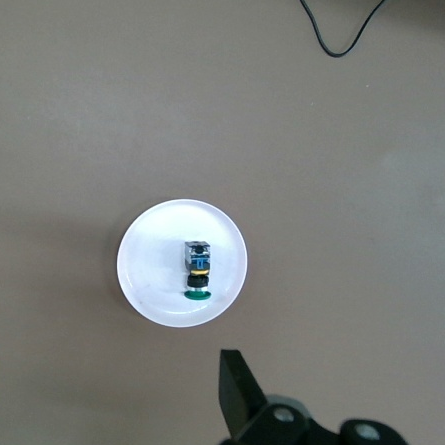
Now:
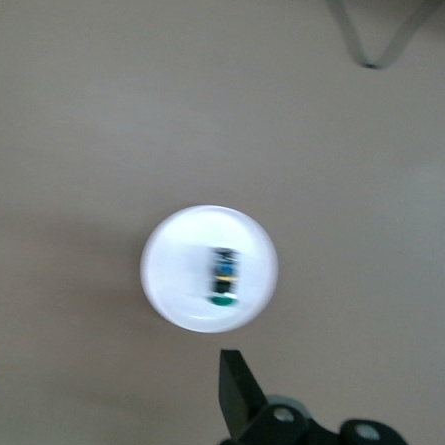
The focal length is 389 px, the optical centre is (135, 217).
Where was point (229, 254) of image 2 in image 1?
[202, 247]
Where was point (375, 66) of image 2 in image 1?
[338, 55]
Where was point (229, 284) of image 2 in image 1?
[203, 278]
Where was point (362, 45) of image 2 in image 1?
[325, 34]
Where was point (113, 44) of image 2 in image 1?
[76, 37]
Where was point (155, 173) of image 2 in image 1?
[125, 168]
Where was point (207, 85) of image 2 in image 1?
[174, 77]
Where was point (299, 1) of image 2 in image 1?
out of view
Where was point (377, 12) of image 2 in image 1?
[339, 1]
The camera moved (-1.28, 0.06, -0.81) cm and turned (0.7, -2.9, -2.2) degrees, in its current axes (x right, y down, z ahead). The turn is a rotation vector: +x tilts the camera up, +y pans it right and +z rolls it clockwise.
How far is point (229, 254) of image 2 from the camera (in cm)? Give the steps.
Match in image 1: (202, 247)
Lens distortion: small
With the camera's turn undone = (202, 247) rotated by (-0.7, 2.9, 2.2) degrees = (221, 255)
Disparity in x = 221 - 229 = -8 px, too small to triangulate
Depth by eye ~ 53.5 cm
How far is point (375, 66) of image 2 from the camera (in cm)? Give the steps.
Match in image 1: (338, 55)
Lens distortion: small
With the camera's turn undone = (338, 55) rotated by (-0.7, 2.9, 2.2) degrees = (369, 64)
Disparity in x = 369 - 375 = -6 px, too small to triangulate
Depth by eye ~ 53.4 cm
